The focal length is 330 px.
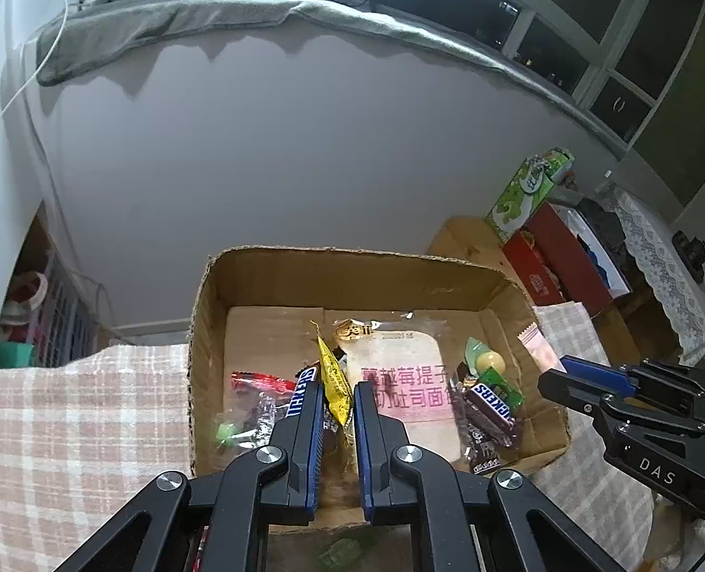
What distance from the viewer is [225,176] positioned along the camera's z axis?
0.560 meters

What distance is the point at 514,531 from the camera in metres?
0.048

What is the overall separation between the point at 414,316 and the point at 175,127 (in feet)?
1.575

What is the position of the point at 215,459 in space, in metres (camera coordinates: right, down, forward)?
(-0.078, 0.099, 0.155)

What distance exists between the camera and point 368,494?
0.225 feet

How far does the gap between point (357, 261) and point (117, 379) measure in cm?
20.0

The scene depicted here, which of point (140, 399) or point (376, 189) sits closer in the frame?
point (140, 399)

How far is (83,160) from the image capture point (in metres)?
0.398

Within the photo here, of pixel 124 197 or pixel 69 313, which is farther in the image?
pixel 69 313

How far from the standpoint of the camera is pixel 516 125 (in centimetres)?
63.4

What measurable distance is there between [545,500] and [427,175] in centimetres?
73.6

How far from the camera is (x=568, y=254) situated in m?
0.674

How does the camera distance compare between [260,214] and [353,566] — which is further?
[260,214]

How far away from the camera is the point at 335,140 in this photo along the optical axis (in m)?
0.574

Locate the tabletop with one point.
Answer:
(43,422)

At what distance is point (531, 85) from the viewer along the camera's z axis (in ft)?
1.778

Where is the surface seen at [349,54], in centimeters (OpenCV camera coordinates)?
(-0.1, -38.0, 43.5)

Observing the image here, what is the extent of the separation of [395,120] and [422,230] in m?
0.368
